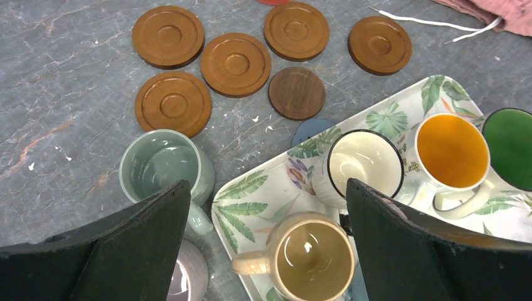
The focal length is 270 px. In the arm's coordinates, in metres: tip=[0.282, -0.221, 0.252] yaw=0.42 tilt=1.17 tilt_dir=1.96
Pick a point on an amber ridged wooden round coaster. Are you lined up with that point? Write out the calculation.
Amber ridged wooden round coaster: pixel (172, 101)
Where the gripper would land if lowered vertically: (254, 212)
Error right in the image ≈ -0.124 m
Error up in the image ≈ 0.159 m
Image right, in the arm's axes = (cos(yaw), sin(yaw)) = (cos(0.42), sin(0.42)) = (0.913, 0.408)
Image up, in the arm's axes = (-sin(yaw), cos(yaw)) = (-0.408, 0.913)
Move = error right · image right + error up · image up = -0.124 · (0.913, 0.408) + 0.159 · (-0.408, 0.913) = (-0.178, 0.095) m
Target = tip + move = (0.282, -0.221) + (-0.178, 0.095) = (0.104, -0.126) m
Distance to move = √((-0.178)² + 0.095²) = 0.202 m
Lined up (within 0.02 m)? 0.202 ≥ 0.02, so no
